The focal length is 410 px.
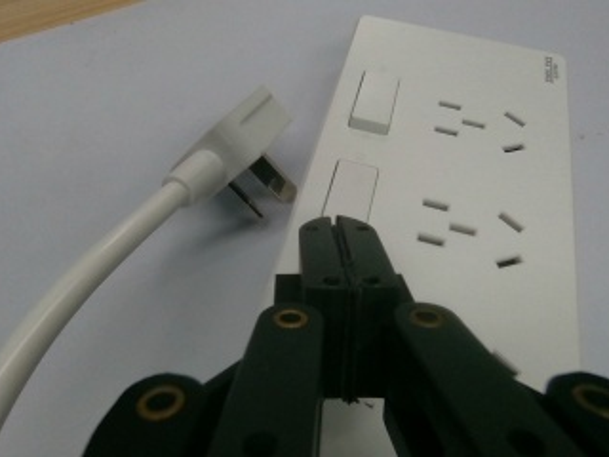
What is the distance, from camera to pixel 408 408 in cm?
7.0

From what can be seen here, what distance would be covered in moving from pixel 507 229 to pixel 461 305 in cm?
3.1

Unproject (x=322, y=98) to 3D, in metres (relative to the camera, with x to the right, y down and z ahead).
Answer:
(0.008, -0.058, 0.184)

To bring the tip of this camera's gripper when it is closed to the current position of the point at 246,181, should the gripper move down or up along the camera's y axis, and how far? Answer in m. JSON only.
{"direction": "up", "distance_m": 0.025}

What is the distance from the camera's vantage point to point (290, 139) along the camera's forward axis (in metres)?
0.173

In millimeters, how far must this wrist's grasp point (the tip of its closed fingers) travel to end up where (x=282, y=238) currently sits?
40

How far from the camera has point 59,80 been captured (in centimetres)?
18.2

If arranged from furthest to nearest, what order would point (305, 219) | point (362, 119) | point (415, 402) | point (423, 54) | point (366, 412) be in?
point (423, 54)
point (362, 119)
point (305, 219)
point (366, 412)
point (415, 402)

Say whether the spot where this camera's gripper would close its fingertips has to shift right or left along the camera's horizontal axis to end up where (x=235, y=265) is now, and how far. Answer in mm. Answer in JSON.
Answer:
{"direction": "left", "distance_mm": 30}

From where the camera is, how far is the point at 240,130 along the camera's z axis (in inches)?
4.81

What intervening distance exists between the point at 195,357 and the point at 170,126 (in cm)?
9.7

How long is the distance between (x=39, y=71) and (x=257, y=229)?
0.132 metres

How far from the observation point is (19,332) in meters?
0.076

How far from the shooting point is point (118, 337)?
0.432ft

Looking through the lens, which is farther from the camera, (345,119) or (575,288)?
(345,119)

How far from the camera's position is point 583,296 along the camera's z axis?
0.145m

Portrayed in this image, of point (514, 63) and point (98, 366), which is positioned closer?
point (98, 366)

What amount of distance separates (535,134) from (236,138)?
104mm

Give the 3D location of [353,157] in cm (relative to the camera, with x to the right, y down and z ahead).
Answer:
(1.6, -2.4, 13.8)

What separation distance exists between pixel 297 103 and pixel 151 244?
8.7 centimetres

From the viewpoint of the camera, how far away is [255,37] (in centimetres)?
20.1

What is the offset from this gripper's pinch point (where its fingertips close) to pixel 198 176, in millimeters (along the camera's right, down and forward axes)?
(-36, -23, 4)

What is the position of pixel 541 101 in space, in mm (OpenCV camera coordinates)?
(87, -47, 155)

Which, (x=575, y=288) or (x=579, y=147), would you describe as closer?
(x=575, y=288)

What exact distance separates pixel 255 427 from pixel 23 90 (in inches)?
7.70

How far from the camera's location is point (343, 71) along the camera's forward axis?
6.16 inches

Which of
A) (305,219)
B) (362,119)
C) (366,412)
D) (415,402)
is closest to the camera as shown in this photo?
(415,402)
